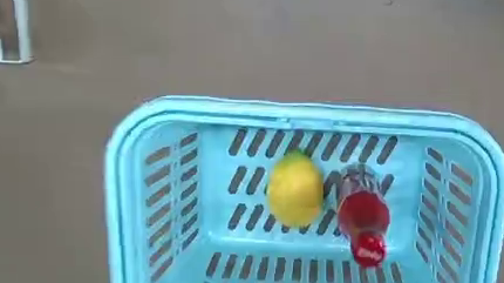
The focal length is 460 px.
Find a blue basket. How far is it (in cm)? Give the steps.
Location: (482, 223)
Endpoints: (107, 226), (501, 249)
Size in the image = √((501 − 107)² + (249 − 226)²) = 395 px
Real size ≈ 32.2 cm
Distance from the camera = focal length × real size ÷ size in the image = 460 × 32.2 ÷ 395 = 37.5 cm
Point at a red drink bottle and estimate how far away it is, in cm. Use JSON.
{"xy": [362, 214], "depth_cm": 40.1}
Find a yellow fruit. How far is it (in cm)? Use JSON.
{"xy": [295, 189], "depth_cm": 48.7}
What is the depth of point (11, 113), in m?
0.527
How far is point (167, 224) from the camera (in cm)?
45.4
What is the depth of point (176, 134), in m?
0.439
